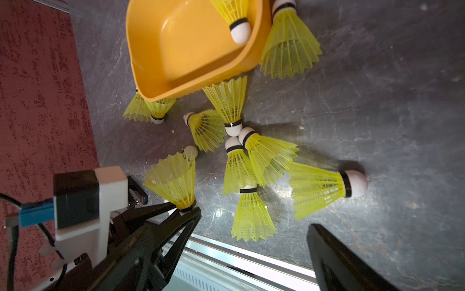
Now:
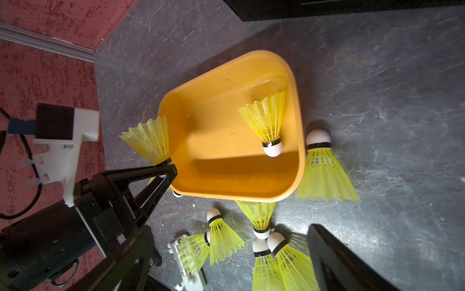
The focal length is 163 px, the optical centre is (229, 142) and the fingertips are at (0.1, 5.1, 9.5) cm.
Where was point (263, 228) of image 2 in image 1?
[234, 121]
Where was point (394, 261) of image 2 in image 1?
[356, 120]
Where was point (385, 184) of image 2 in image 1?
[348, 41]
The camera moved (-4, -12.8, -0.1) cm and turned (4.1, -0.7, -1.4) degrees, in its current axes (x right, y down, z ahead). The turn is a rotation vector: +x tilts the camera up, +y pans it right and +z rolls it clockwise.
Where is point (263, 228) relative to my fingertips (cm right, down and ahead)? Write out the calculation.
Same point in image 1: (234, 121)
Lens distortion: small, but non-square pixels can throw off triangulation
Estimated depth ≈ 24.1 cm
Right of the camera ≈ 5.1 cm
Down from the camera ≈ 11.8 cm
Offset = (right, down, depth) − fingertips = (5.1, 11.8, 24.1) − (0.1, 5.1, 9.5) = (5.0, 6.7, 14.6) cm
Would the fingertips close on that exact spot? no
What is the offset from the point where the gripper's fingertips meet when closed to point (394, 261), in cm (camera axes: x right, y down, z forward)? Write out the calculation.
Same point in image 1: (356, 120)
Lens distortion: small, but non-square pixels can throw off triangulation
Estimated depth ≈ 18.1 cm
Right of the camera ≈ 18.3 cm
Down from the camera ≈ 12.3 cm
Offset = (right, down, depth) − fingertips = (18.3, 12.3, 18.1) − (0.1, 5.1, 9.5) = (18.2, 7.2, 8.6) cm
Would the fingertips close on that exact spot? no
